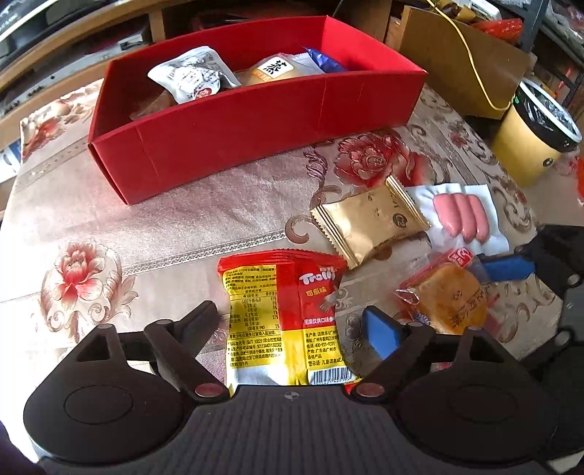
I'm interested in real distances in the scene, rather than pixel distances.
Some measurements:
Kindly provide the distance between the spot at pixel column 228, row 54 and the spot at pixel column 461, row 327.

35.4 cm.

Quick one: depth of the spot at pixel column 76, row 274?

15.4 cm.

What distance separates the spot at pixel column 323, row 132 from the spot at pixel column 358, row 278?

12.5 cm.

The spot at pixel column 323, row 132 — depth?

21.4 cm.

